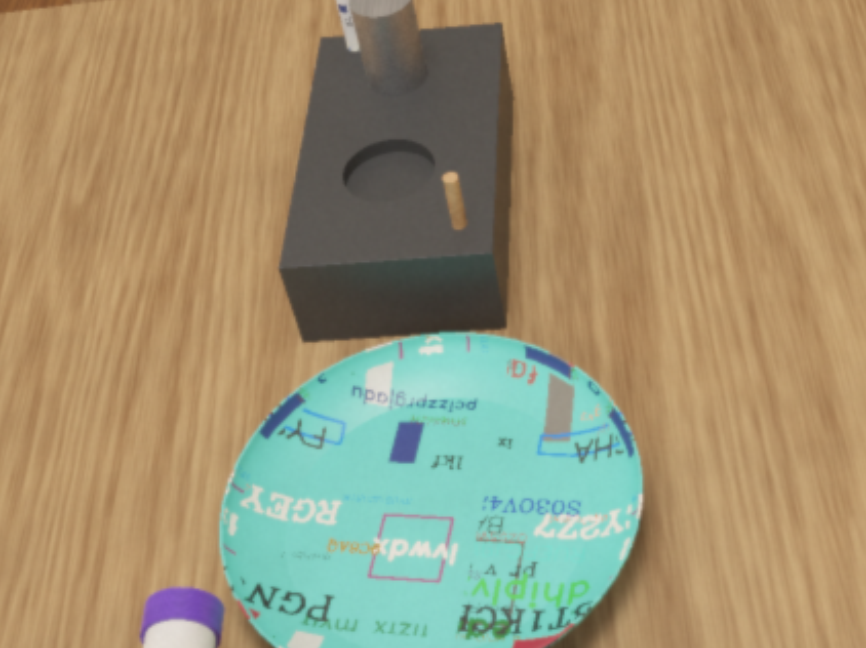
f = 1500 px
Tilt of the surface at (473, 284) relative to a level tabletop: 90°
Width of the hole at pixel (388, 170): 4.5 cm
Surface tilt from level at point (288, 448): 31°
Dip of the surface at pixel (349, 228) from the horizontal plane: 0°
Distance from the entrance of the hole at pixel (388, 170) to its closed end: 0.8 cm
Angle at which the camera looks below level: 47°
